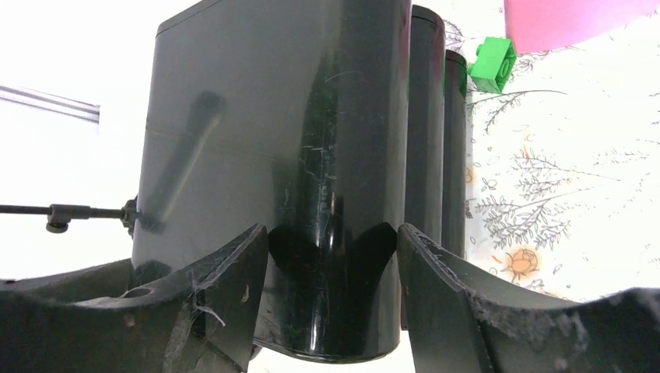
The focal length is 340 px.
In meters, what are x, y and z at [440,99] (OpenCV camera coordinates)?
(0.064, -0.054, 0.201)

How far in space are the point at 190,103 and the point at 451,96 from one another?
0.188m

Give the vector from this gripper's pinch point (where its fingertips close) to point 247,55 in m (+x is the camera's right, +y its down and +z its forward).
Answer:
(-0.043, -0.088, 0.023)

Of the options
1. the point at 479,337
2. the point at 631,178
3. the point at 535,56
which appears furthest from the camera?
the point at 535,56

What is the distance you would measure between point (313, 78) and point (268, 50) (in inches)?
1.39

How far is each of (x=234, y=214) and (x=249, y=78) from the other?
69mm

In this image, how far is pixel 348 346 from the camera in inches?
5.06

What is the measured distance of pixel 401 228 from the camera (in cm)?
13.4

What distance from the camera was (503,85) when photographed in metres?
0.272

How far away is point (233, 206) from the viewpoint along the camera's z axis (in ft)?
0.542

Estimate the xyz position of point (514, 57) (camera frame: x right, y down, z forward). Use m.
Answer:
(0.146, -0.107, 0.269)

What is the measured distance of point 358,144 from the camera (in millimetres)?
136

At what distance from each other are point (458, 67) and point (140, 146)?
1.913ft

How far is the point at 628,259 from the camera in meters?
0.220

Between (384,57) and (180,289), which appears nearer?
(180,289)

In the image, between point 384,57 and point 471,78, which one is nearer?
point 384,57

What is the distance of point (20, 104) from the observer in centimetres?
68.1

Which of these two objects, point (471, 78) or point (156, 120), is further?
point (471, 78)

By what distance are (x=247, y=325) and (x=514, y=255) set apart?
224 mm

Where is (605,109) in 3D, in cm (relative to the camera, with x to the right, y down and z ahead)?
(19.3, -5.8, 23.6)

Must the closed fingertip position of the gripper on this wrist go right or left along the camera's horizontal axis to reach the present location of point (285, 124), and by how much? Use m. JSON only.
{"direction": "left", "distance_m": 0.021}

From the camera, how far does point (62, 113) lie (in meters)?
0.736

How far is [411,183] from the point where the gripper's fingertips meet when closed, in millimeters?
60

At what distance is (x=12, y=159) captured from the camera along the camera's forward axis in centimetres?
65.1

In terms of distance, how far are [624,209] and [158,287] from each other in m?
0.278

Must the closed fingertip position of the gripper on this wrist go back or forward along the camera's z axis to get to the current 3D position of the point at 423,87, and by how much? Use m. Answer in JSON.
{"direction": "forward", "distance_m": 0.044}

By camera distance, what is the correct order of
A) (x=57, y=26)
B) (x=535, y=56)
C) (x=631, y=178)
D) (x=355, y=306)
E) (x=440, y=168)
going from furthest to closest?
(x=57, y=26) → (x=535, y=56) → (x=631, y=178) → (x=440, y=168) → (x=355, y=306)
